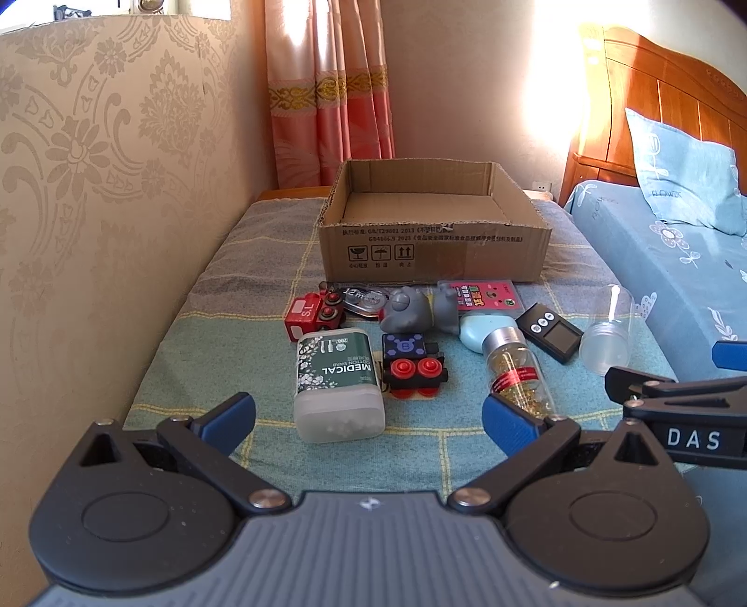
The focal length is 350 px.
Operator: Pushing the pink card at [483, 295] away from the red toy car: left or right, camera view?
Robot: right
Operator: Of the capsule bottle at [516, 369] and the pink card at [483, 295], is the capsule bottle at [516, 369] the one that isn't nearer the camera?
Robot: no
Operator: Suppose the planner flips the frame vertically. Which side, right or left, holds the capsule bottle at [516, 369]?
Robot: right
